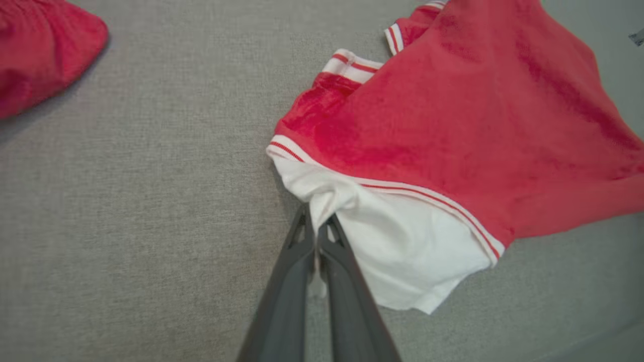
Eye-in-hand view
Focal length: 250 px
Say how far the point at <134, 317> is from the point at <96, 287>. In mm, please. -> Approximately 27 millimetres.
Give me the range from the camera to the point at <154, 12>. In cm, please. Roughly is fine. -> It's roughly 20 centimetres from the lens.
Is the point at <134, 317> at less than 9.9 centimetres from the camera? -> No
